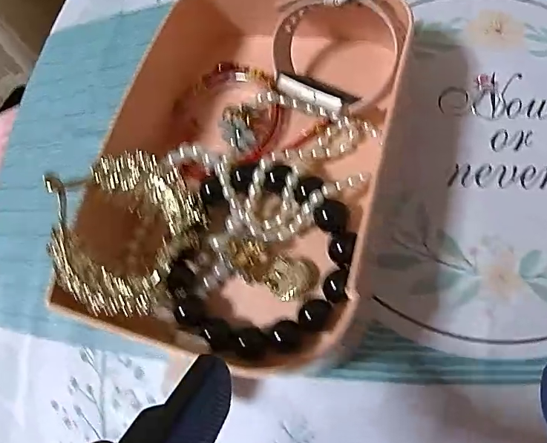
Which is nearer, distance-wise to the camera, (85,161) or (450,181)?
(450,181)

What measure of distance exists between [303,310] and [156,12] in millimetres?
239

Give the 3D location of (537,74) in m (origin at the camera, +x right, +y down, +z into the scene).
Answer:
(0.131, -0.078, 0.196)

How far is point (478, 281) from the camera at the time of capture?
6.90 inches

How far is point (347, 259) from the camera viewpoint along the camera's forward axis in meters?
0.18

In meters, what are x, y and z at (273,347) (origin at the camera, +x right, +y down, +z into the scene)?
(-0.001, 0.051, 0.184)

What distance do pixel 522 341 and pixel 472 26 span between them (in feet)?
0.55

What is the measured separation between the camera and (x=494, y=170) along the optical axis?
0.617 ft

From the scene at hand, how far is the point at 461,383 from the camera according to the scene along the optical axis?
0.16 meters

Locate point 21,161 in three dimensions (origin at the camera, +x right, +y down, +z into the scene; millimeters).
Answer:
(-184, -44, 293)

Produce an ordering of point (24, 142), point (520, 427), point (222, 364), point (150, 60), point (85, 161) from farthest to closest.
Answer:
1. point (24, 142)
2. point (85, 161)
3. point (150, 60)
4. point (520, 427)
5. point (222, 364)

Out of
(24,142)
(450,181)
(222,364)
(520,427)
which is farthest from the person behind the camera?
(24,142)

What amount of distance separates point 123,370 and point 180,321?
0.05m

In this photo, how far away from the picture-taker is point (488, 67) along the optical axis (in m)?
0.21

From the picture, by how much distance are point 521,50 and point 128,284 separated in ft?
0.74

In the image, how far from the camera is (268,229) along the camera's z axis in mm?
204

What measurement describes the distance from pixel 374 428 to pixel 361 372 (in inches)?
0.95

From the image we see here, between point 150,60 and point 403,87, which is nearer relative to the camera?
point 403,87

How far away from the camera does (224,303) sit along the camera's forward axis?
20.5 cm

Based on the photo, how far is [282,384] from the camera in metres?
0.19

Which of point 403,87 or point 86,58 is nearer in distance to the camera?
point 403,87

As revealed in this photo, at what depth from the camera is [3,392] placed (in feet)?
0.78

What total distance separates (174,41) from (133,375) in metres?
0.17
